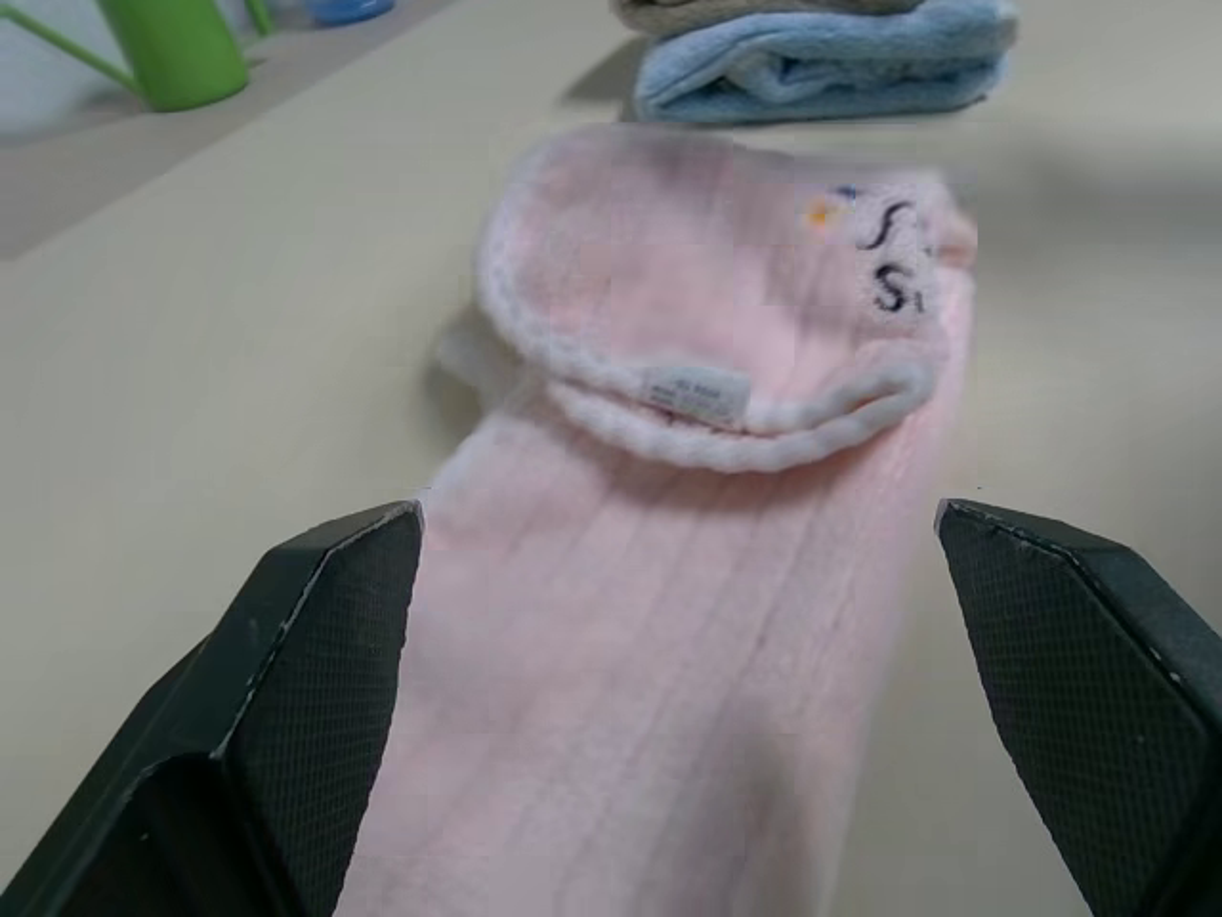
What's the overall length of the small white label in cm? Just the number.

2

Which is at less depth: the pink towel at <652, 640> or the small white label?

pink towel

